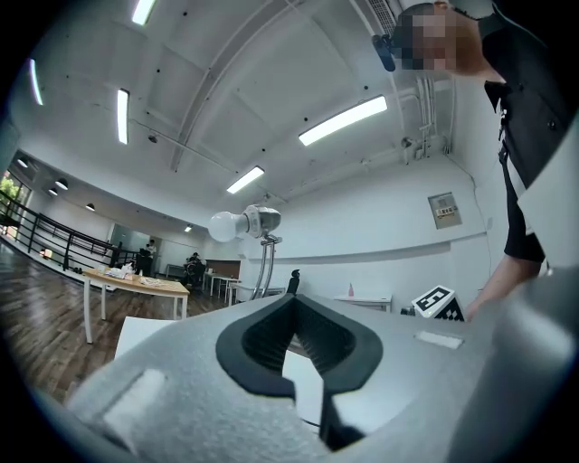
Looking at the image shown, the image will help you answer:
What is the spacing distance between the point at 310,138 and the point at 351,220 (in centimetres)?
157.5

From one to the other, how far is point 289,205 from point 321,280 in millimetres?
2073

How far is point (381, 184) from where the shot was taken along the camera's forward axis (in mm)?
2185

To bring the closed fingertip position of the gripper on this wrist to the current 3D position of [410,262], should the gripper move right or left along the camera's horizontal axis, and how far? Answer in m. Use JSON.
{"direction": "right", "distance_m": 1.806}

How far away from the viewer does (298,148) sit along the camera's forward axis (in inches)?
94.28

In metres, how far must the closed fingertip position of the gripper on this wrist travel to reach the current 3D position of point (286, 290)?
3.18

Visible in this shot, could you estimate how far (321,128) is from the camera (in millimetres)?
1483

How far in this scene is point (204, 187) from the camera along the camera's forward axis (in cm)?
353.9

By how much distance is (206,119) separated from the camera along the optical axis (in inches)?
69.72

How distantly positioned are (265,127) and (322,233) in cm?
227.4

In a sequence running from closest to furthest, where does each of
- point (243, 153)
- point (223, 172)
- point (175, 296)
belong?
point (175, 296), point (243, 153), point (223, 172)

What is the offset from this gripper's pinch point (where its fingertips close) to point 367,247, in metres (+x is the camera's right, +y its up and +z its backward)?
(1.293, -0.279, -1.998)

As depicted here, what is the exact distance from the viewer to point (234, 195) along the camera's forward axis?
4.03 meters

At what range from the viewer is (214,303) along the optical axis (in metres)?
3.30

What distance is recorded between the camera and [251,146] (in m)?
2.44

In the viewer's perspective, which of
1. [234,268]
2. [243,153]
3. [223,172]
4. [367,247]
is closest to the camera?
[367,247]

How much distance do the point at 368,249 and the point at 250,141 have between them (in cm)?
292.4

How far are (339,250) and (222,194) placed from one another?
12.207ft

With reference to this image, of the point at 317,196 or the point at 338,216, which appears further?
the point at 317,196

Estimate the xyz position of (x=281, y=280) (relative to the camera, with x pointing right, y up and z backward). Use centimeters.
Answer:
(-21.0, -127.4, -312.9)

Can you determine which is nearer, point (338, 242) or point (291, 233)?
point (338, 242)

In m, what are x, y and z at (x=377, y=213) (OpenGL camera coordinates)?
(1.508, 0.240, -2.122)

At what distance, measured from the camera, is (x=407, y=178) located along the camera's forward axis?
187.9 centimetres

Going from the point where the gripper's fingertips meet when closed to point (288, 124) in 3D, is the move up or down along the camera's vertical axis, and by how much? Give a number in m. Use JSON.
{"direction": "up", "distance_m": 1.792}

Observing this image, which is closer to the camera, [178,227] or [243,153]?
[243,153]

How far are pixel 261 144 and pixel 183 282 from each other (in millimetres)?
4918

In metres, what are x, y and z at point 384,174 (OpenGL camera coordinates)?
(1.775, 0.995, -2.173)
